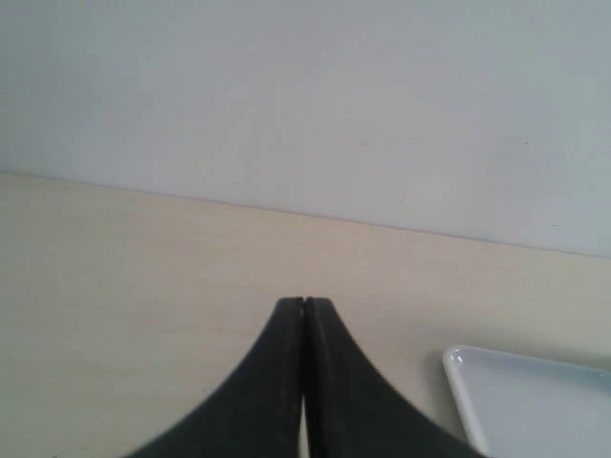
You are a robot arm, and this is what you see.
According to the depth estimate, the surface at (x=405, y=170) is 689 mm from the camera.
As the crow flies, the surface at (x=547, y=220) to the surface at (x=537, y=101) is 197 mm.
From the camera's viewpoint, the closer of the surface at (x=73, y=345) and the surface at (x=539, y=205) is the surface at (x=73, y=345).
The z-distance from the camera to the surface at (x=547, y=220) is 737 mm.
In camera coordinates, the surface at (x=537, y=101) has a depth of 646 mm.
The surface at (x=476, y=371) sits 455 mm from the camera.
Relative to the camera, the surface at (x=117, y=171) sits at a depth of 677 mm.
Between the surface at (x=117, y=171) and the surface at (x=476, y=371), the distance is 529 mm.
